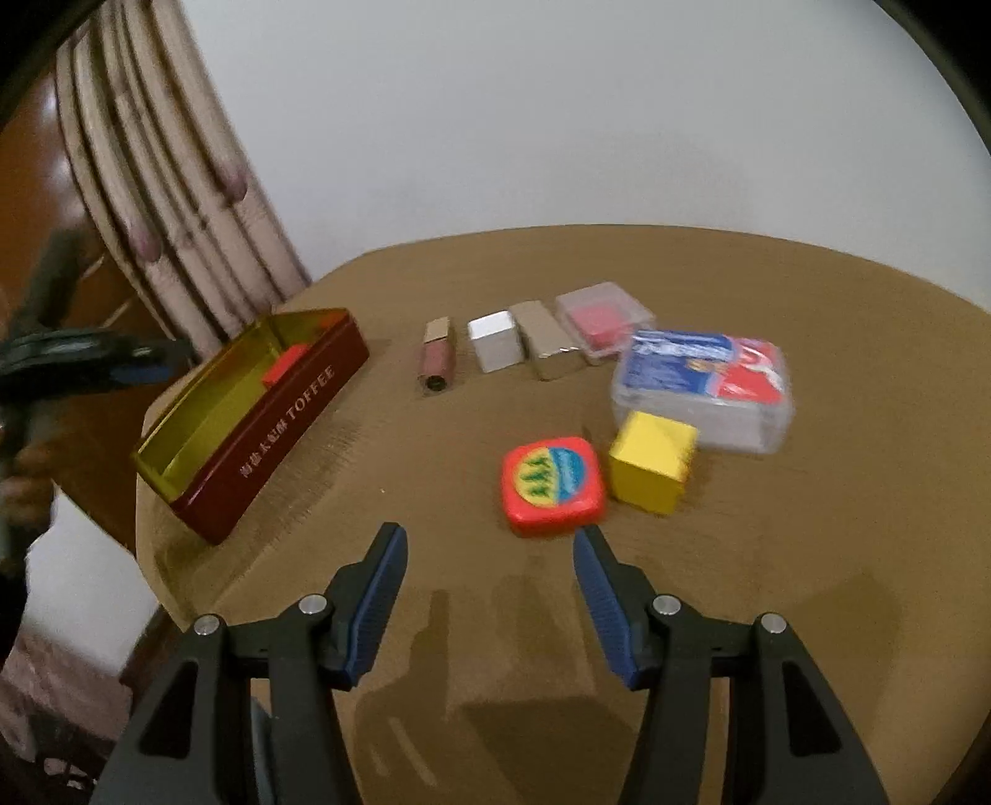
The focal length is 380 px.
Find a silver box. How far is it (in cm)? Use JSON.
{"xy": [496, 341], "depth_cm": 24.6}
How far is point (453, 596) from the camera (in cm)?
15.7
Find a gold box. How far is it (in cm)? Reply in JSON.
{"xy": [549, 350], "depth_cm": 22.7}
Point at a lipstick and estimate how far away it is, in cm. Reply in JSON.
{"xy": [437, 356], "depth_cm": 26.4}
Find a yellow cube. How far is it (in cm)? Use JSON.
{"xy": [651, 471], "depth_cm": 14.2}
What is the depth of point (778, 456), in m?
0.154
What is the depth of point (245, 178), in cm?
72.3
